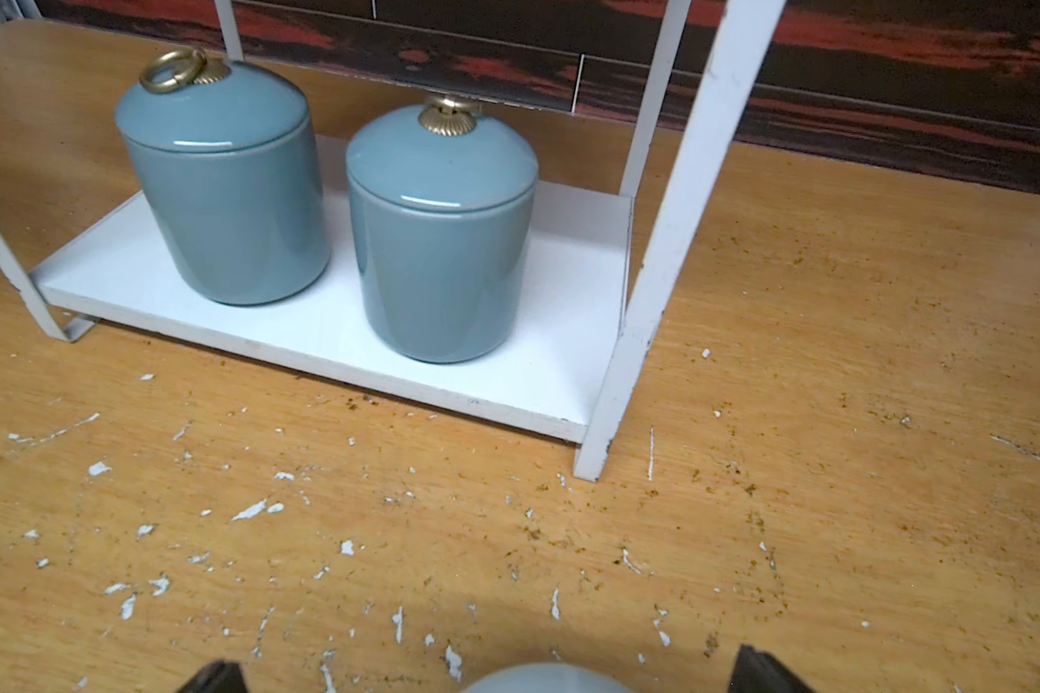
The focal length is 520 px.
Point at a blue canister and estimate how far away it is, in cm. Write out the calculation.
Pixel: (212, 121)
Edges: (150, 205), (313, 139)
Apparent size = sqrt((313 - 150)^2 + (205 - 139)^2) = 176 px
Actual size ≈ 7.4 cm
Distance from the camera = focal length * actual size / apparent size = 520 * 7.4 / 176 = 21.9 cm
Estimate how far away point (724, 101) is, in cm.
13.1
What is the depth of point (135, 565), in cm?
21.0
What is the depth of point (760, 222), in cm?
41.6
